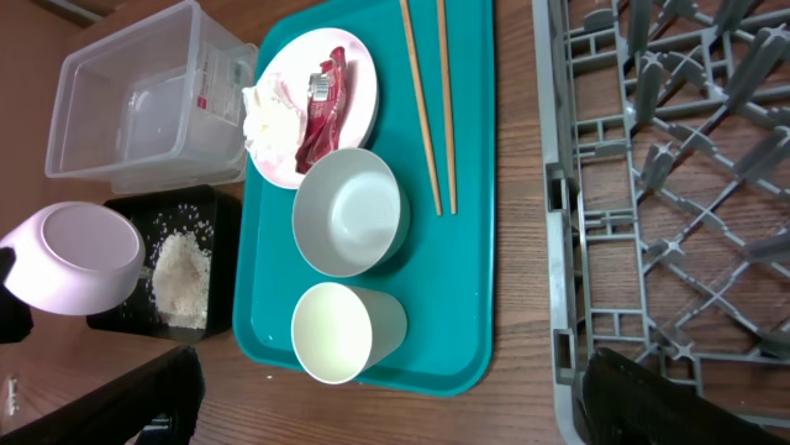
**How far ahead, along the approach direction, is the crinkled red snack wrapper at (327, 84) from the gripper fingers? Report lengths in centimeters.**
40.1cm

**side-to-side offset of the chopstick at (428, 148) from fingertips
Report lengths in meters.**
right: 0.034m

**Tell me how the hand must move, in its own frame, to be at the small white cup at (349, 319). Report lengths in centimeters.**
left: 3.3cm, down: 12.5cm, forward: 17.7cm

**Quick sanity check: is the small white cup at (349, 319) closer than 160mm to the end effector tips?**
no

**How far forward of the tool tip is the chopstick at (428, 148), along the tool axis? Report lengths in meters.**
0.305m

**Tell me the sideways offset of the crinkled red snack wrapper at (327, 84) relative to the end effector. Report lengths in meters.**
left: 0.075m

